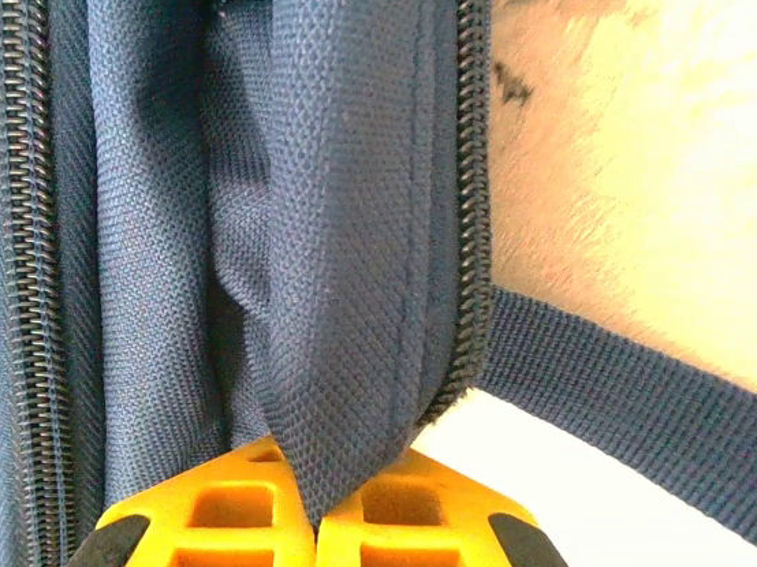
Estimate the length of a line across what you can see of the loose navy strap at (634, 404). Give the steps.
Real size ≈ 2.0 cm
Opposite edges: (607, 452), (662, 355)
Size in pixels = √((662 − 607)² + (452 − 355)²) = 112 px
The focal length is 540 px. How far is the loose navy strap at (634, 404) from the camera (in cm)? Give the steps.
Depth = focal length × real size ÷ size in pixels = 540 × 2.0 ÷ 112 = 9.6 cm
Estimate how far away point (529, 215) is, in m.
0.102
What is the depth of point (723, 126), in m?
0.083
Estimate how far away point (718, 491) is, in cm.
8.6
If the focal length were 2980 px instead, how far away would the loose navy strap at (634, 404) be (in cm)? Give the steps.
Depth = focal length × real size ÷ size in pixels = 2980 × 2.0 ÷ 112 = 53.2 cm
